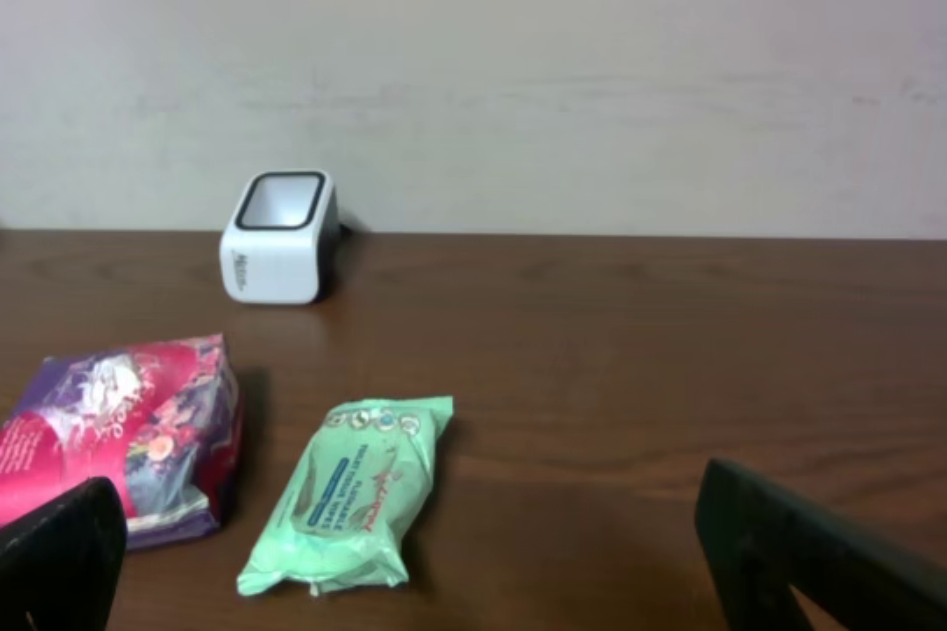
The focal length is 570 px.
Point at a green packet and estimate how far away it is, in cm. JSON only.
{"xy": [358, 488], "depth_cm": 28.0}
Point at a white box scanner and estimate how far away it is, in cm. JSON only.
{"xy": [284, 226], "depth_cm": 48.2}
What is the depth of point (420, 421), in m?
0.32
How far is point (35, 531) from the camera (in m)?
0.07
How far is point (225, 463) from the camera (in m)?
0.31
